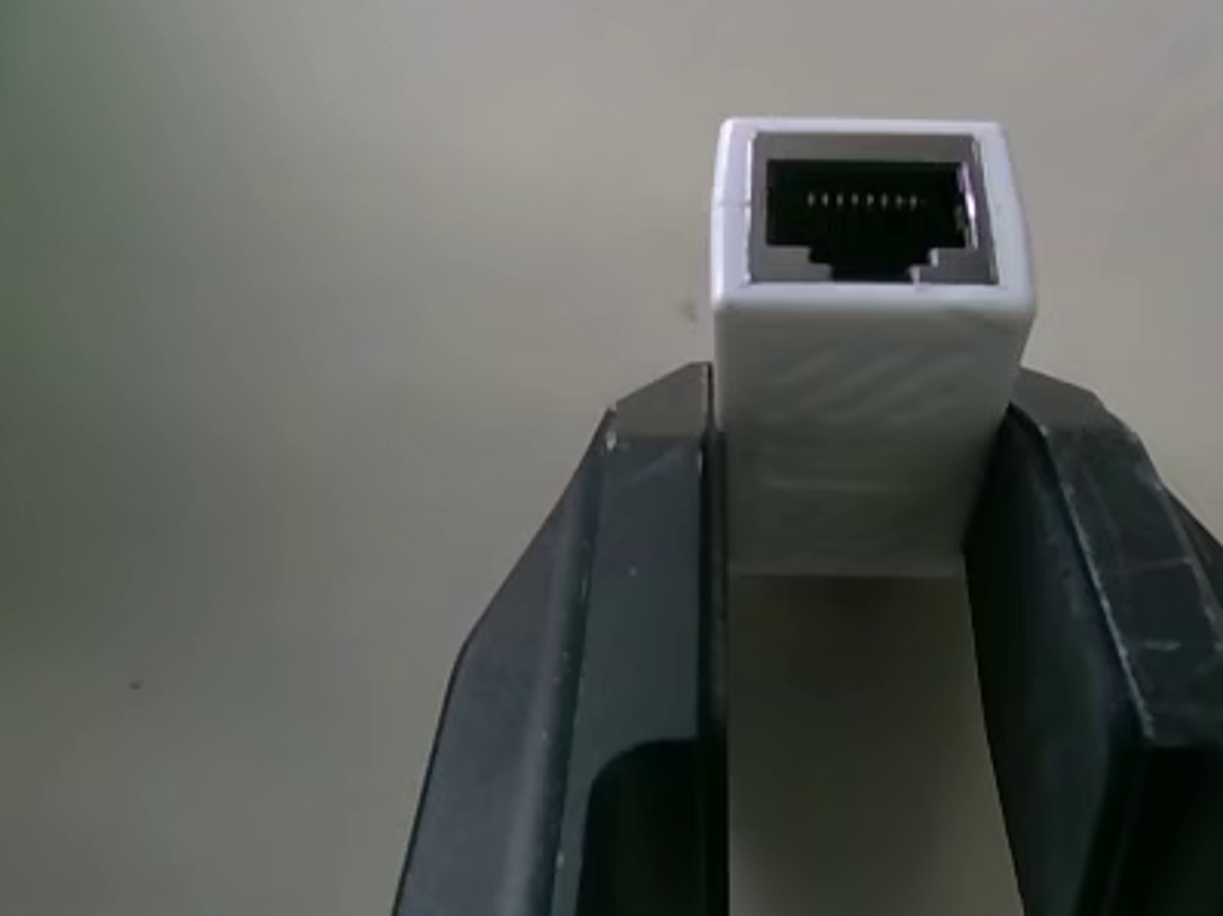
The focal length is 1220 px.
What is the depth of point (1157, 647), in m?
0.06
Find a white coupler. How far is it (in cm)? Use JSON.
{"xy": [872, 323], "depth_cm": 7.6}
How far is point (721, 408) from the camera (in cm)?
8.1
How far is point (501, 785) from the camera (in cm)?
6.0
